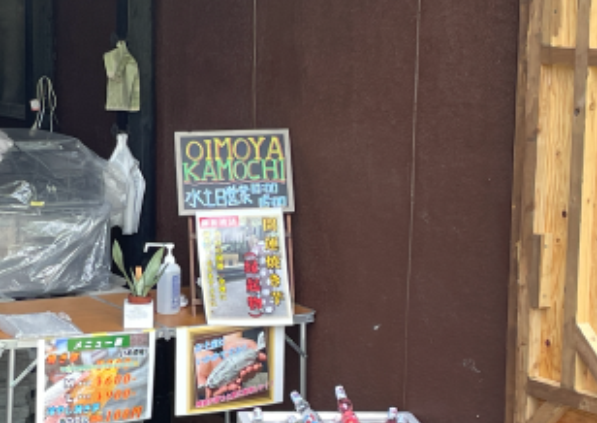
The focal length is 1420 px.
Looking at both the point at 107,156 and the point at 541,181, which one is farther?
the point at 107,156

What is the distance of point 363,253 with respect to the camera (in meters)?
6.66

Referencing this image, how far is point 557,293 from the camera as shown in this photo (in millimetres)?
5307

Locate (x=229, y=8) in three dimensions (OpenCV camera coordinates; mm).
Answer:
(-365, -1066, 7532)

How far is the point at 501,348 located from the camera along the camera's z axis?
5848 millimetres

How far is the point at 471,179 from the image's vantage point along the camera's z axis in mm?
5916

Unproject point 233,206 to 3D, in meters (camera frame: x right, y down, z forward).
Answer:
(-0.32, -0.02, 7.01)

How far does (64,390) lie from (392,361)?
1.50 meters

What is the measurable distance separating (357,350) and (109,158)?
8.14 ft

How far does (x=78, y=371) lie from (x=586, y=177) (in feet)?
8.42

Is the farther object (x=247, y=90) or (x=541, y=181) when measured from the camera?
(x=247, y=90)

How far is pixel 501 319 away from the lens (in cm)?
582

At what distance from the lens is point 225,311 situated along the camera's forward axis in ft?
22.7

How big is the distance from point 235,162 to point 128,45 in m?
1.51

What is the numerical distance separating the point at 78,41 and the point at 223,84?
5.79 feet

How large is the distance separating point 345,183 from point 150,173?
1.79 metres

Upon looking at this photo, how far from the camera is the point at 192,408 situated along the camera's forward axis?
6.83 meters

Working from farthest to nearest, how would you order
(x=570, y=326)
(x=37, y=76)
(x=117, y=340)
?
1. (x=37, y=76)
2. (x=117, y=340)
3. (x=570, y=326)

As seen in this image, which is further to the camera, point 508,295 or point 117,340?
point 117,340

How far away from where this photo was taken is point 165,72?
811 centimetres

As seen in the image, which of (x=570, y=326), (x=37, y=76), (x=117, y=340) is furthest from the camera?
(x=37, y=76)

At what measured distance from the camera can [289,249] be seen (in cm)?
708

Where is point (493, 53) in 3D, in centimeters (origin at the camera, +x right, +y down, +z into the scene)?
(76, -62, 577)
